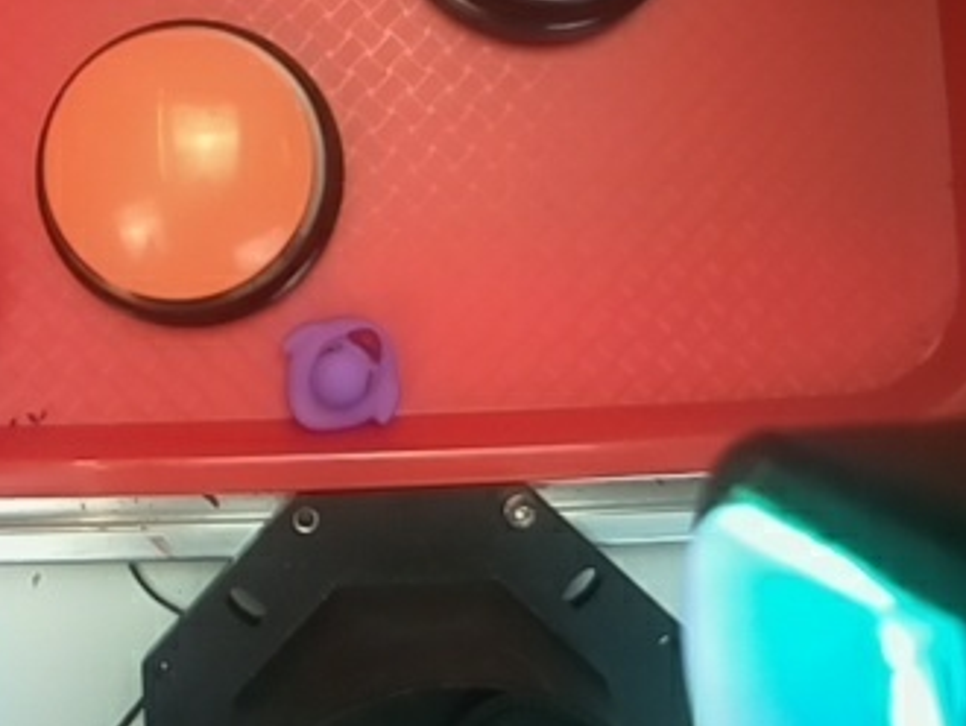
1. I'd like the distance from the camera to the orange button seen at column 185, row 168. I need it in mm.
254 millimeters or so.
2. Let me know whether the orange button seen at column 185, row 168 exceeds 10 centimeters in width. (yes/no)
No
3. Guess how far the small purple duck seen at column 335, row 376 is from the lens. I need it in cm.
About 26.6 centimeters from the camera.
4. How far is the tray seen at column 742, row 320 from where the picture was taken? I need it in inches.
The depth is 11.3 inches.
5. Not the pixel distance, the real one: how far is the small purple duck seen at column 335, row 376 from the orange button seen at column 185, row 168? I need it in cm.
Close to 6.9 centimeters.
